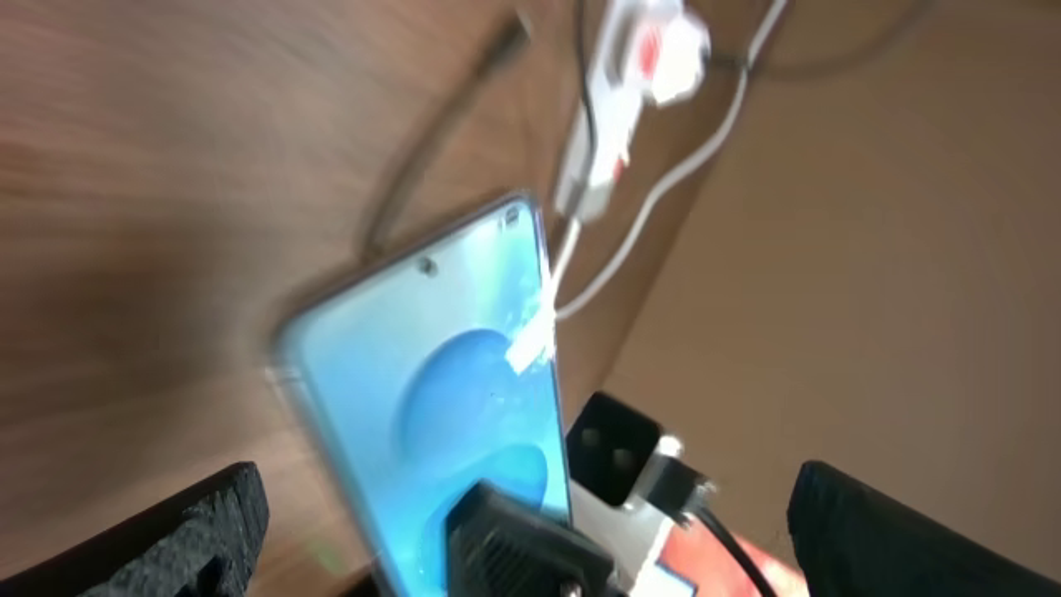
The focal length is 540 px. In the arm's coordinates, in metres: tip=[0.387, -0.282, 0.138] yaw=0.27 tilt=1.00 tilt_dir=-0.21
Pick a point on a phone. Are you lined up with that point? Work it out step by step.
Phone: pixel (433, 417)
Where the gripper would land if it went straight down: (356, 365)
Gap right in the image ≈ 0.010 m
Gap up in the image ≈ -0.027 m
Image right, in the arm's axes = (cos(yaw), sin(yaw)) = (cos(0.27), sin(0.27)) = (0.964, 0.267)
Image up, in the arm's axes = (-sin(yaw), cos(yaw)) = (-0.267, 0.964)
Move = gap right * image right + gap up * image up = 0.010 * (0.964, 0.267) + (-0.027) * (-0.267, 0.964) = (0.017, -0.023) m
New position = tip + move = (0.387, -0.282) + (0.017, -0.023) = (0.404, -0.305) m
Length of the move = sqrt(0.017^2 + (-0.023)^2) = 0.029 m
Lined up (within 0.02 m)? 0.029 >= 0.02, so no
